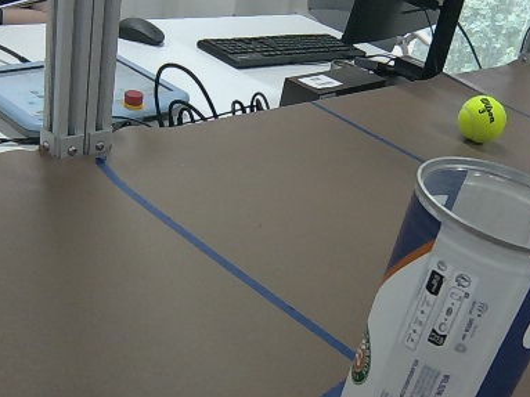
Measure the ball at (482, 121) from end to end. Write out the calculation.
Actual span: about 6.9 cm
Endpoints: (482, 96), (482, 143)
Span in the image = 143 - 96 = 47 px
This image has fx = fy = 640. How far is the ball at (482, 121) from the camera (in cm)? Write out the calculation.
Depth = focal length * actual span / span in the image = 640 * 6.9 / 47 = 94.0 cm
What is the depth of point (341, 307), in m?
0.541
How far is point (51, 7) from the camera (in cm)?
57.9
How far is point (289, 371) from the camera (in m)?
0.461
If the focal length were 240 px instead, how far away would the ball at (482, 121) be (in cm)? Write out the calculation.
Depth = focal length * actual span / span in the image = 240 * 6.9 / 47 = 35.2 cm
